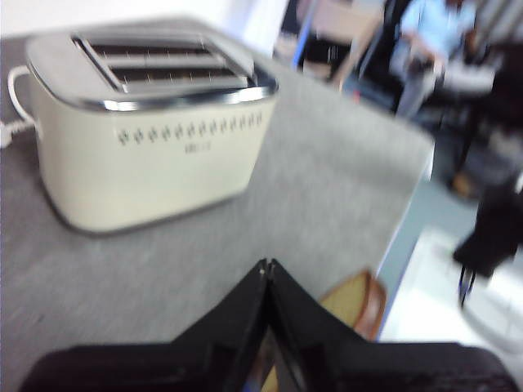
- If a plan requires the bread seen at (355,301) to be left of the gripper in the camera view, is that requirement met?
- no
- If the arm must grab whichever item is horizontally nearer the left edge of the image, which does it take, the bread seen at (355,301) or the toaster seen at (156,139)?
- the toaster
- Which side of the image is free of the toaster seen at (156,139), left or right?
- right
